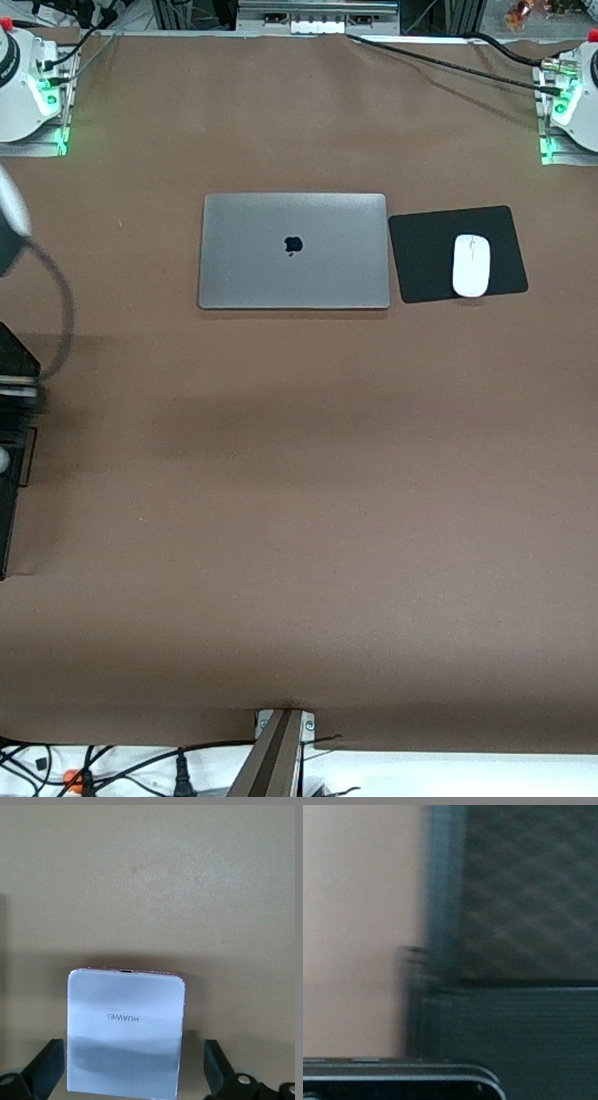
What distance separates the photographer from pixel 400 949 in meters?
0.378

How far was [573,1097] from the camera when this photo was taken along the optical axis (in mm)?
414

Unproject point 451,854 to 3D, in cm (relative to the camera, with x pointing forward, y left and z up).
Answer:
(37.6, 0.0, 6.8)

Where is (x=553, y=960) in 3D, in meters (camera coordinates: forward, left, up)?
(0.402, -0.078, -0.008)

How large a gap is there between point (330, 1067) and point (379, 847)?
0.261 m

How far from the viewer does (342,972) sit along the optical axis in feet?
1.222

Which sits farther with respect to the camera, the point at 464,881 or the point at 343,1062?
the point at 464,881

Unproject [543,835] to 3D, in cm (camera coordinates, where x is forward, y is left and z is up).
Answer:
(38.7, -6.6, 8.2)

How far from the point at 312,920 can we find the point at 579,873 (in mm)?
197

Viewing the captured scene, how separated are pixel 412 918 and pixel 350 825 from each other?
0.076 m

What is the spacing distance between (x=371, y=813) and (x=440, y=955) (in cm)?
13.1

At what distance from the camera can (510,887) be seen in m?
0.387

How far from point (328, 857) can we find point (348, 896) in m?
0.029

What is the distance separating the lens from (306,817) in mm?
356

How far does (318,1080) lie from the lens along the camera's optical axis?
12.1cm

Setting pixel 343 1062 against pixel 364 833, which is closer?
pixel 343 1062

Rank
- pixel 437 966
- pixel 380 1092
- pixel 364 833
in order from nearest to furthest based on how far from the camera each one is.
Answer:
1. pixel 380 1092
2. pixel 437 966
3. pixel 364 833

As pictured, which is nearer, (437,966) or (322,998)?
(437,966)

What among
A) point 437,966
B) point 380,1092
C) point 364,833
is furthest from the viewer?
point 364,833

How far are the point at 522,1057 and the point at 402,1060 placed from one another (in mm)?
279

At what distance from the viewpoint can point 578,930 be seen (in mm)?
402

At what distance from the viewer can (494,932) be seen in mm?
390

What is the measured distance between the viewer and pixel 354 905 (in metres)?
0.368
